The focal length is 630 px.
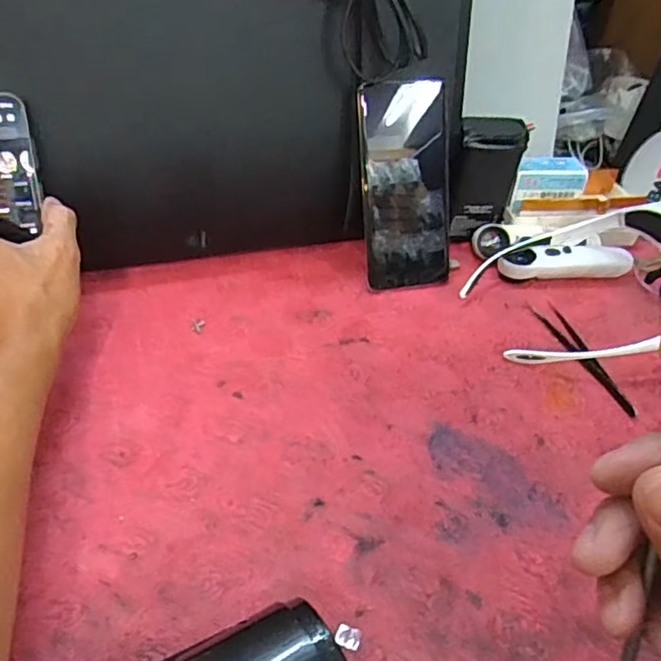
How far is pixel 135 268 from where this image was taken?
51.9 centimetres

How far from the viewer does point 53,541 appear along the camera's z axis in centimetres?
32.1

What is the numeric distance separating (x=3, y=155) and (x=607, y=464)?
1.308 feet

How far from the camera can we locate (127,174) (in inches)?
18.72

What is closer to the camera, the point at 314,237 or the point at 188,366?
the point at 188,366

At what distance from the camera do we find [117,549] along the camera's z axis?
1.059 feet

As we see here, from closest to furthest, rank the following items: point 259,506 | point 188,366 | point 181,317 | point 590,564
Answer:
point 590,564
point 259,506
point 188,366
point 181,317

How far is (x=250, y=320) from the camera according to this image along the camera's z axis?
48.0 centimetres

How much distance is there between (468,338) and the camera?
1.584ft

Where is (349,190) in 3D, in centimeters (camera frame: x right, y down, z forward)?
(1.6, -11.7, 53.0)

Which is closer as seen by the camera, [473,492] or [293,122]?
[473,492]

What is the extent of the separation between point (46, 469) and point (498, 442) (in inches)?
10.58

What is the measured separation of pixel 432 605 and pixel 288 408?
15.0 cm

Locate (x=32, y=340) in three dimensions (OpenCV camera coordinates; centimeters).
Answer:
(-16.6, 0.6, 35.2)

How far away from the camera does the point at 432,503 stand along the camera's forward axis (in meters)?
0.359

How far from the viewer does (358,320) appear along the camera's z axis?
48.8 cm

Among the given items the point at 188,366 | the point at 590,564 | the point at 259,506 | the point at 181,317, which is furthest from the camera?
the point at 181,317

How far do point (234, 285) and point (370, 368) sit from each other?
142mm

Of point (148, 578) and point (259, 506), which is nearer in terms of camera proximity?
point (148, 578)

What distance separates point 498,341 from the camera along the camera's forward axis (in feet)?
1.575

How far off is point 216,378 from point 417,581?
0.187 m

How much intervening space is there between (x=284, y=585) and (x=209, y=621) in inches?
1.53

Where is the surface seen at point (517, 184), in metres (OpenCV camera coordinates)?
(0.169, -0.132, 0.575)
